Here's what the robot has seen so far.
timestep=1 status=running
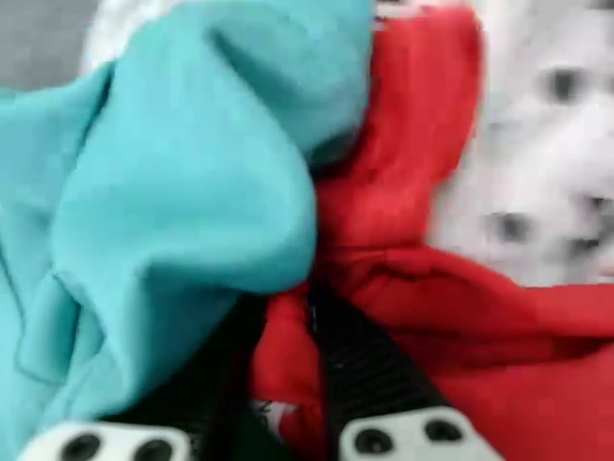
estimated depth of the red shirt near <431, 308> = 4.5 inches
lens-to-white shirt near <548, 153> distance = 4.5 inches
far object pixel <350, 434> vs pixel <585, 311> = Pixel <585, 311>
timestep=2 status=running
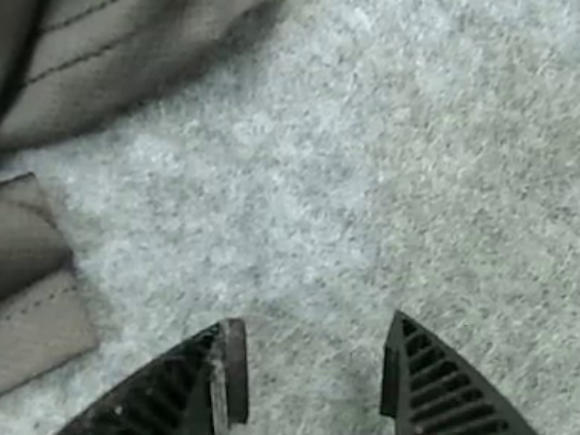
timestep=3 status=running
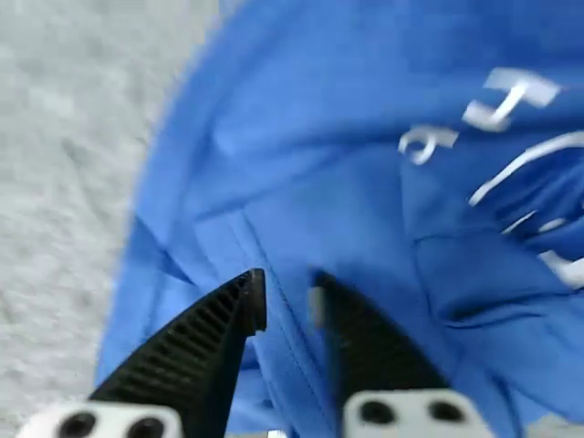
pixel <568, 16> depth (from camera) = 5.0 inches
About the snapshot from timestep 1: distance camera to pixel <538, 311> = 4.1 inches
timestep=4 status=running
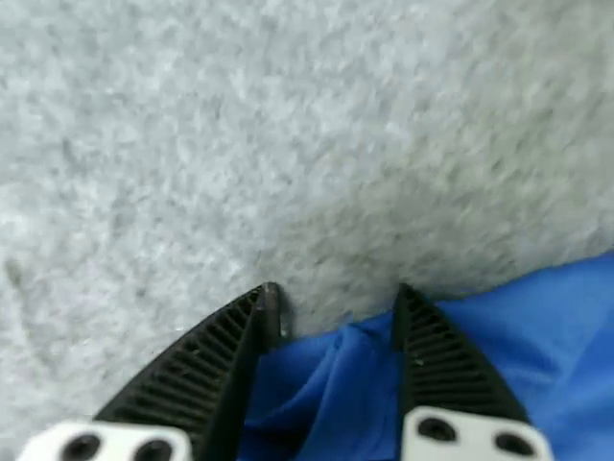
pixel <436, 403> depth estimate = 3.3 inches
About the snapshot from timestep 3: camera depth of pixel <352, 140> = 6.0 inches
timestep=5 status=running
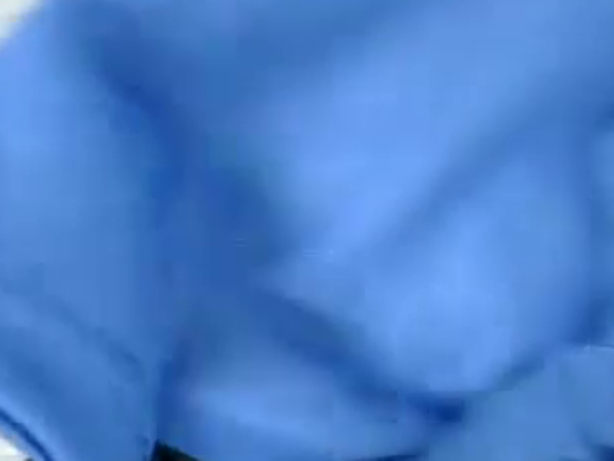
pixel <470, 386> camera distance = 7.8 inches
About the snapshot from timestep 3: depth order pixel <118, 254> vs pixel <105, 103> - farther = Pixel <118, 254>
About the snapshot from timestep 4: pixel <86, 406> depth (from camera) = 5.5 inches
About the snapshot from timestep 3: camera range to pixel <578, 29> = 5.1 inches
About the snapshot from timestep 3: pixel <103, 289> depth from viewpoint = 6.8 inches
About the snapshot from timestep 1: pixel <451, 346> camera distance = 4.5 inches
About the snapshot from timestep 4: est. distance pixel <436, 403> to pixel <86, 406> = 4.4 inches
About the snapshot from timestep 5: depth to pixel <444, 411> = 7.9 inches
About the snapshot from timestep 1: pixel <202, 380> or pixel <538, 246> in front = Pixel <202, 380>
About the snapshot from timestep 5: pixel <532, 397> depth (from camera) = 7.9 inches
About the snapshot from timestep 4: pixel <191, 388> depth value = 3.5 inches
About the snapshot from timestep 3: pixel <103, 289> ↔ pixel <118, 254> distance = 0.7 inches
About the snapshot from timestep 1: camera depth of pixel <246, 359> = 4.2 inches
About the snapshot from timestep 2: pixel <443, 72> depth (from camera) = 5.6 inches
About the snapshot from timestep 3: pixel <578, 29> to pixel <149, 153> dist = 5.8 inches
